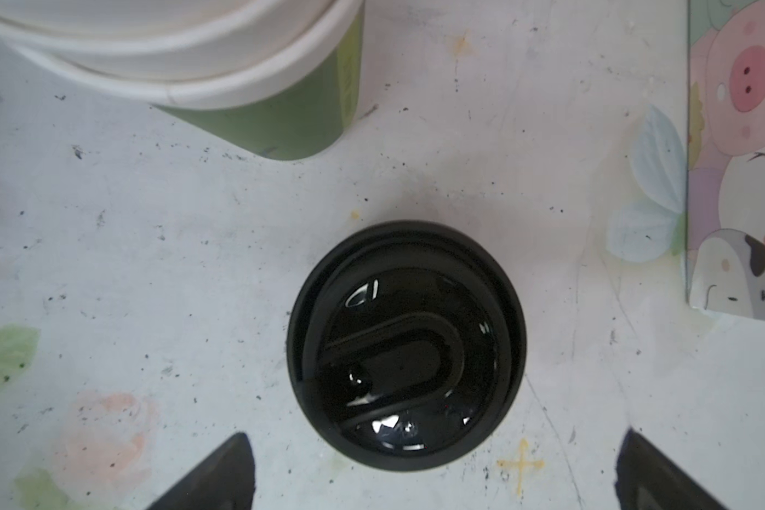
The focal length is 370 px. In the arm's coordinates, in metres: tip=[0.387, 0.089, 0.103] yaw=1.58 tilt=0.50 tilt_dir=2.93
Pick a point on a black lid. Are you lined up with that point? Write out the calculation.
Black lid: at (407, 329)
Spot straight below the gripper: (420, 401)
Gap right in the picture: about -0.005 m
Gap up in the picture: about 0.024 m
Picture right, in the arm's axes = (cos(yaw), sin(yaw)) = (cos(1.58), sin(1.58)) = (-0.009, 1.000)
Picture up, in the arm's axes = (-sin(yaw), cos(yaw)) = (-1.000, -0.009)
Move = gap right * picture right + gap up * picture up = -0.005 * (-0.009, 1.000) + 0.024 * (-1.000, -0.009) = (-0.024, -0.005) m
Goal = tip + move = (0.387, 0.089) + (-0.024, -0.005) = (0.363, 0.084) m
Distance to move = sqrt((-0.024)^2 + (-0.005)^2) = 0.025 m
Lined up (within 0.02 m)? 0.025 >= 0.02, so no
